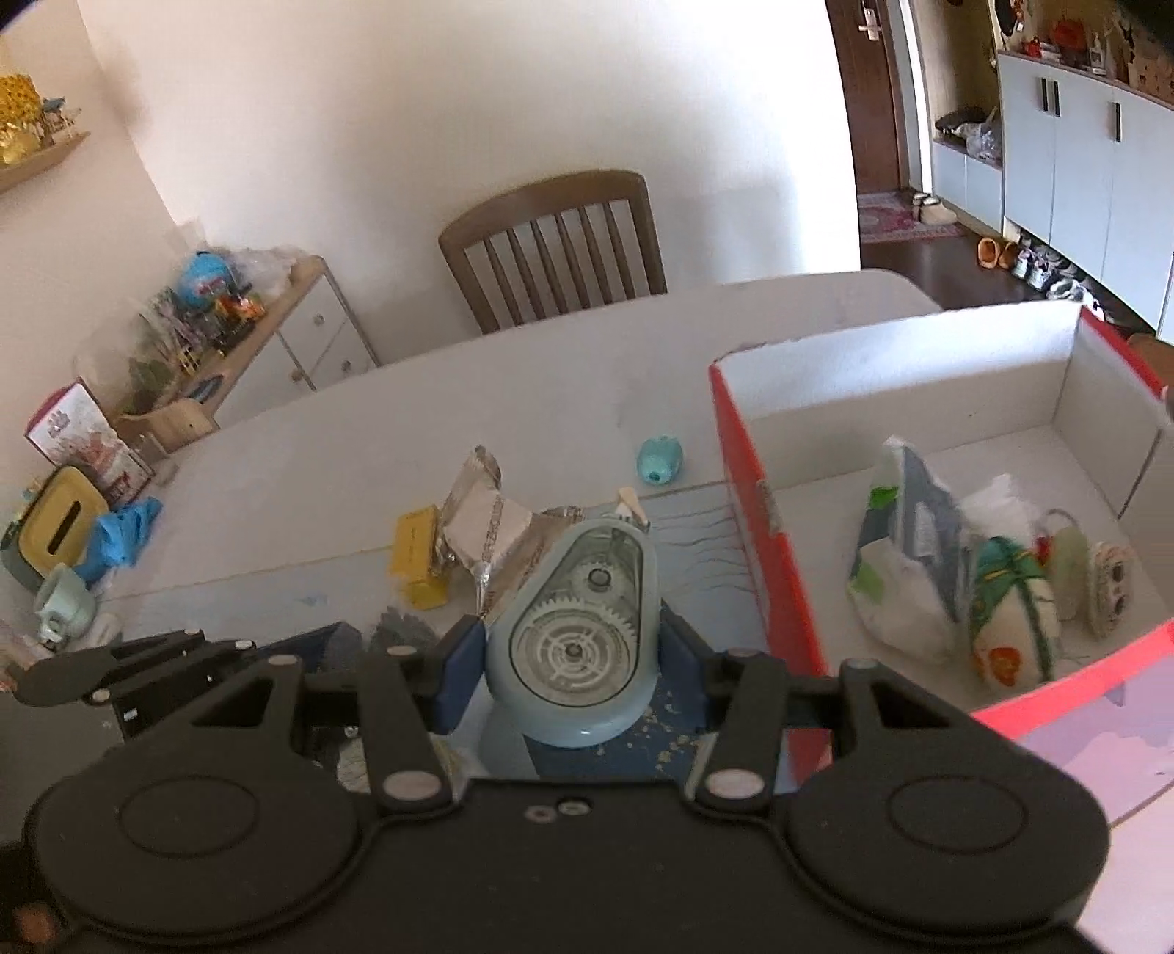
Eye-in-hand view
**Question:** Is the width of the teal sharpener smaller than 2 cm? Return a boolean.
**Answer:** false

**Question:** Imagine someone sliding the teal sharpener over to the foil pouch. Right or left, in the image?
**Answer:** left

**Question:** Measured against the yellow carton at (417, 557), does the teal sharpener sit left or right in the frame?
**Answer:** right

